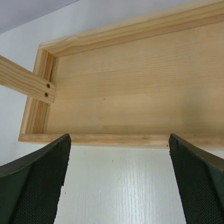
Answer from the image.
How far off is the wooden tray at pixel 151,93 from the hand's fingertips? That's about 202 mm.
